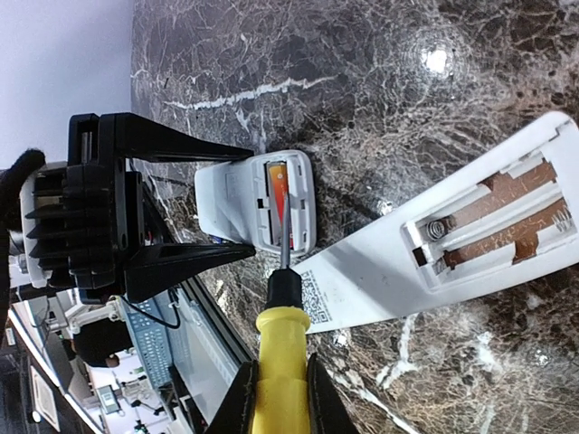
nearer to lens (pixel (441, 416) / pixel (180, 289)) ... Pixel (441, 416).
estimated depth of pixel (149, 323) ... 65.9 cm.
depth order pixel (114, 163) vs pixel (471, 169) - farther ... Pixel (114, 163).
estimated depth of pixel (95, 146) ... 13.8 cm.
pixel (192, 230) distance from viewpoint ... 33.6 cm.
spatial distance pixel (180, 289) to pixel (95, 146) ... 33.9 cm.
